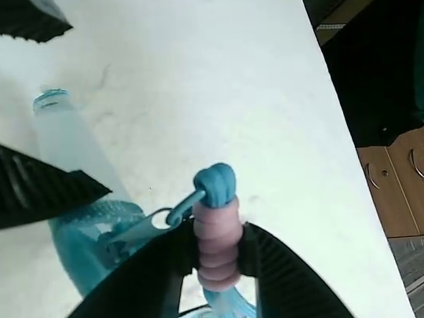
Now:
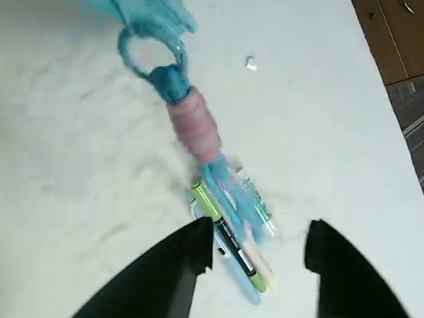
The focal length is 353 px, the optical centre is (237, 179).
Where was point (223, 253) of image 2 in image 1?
out of view
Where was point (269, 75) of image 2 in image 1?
hidden
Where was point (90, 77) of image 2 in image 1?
hidden
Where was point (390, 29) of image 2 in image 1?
[402, 188]
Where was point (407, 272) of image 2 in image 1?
out of view
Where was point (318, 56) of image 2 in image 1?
[335, 245]
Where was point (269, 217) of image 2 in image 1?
out of view
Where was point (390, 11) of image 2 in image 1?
[403, 173]
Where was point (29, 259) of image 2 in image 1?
out of view
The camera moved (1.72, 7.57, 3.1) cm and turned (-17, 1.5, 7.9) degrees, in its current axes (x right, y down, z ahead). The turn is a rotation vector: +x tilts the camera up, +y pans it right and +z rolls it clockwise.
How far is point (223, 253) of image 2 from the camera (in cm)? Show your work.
Match in image 1: out of view, so can't triangulate
Depth by eye ≈ 35.2 cm
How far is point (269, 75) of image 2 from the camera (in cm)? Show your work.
Match in image 1: hidden, so can't triangulate
Depth by eye ≈ 37.7 cm
